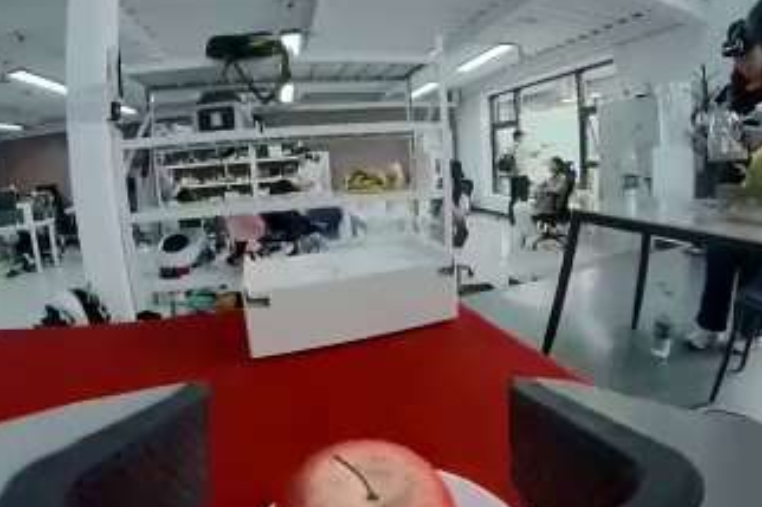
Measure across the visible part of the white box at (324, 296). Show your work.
True size ≈ 24.0 cm
Endpoints: (248, 311), (452, 272)
Size in pixels = √((452 − 248)² + (311 − 272)²) = 208 px
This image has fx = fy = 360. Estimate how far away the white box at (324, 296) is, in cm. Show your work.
Depth = focal length × true size / size in pixels = 360 × 24.0 / 208 = 41.5 cm
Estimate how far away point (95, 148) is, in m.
1.672
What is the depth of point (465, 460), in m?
0.215
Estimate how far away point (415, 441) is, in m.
0.240
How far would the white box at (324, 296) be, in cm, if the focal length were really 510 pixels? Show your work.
Depth = focal length × true size / size in pixels = 510 × 24.0 / 208 = 58.8 cm
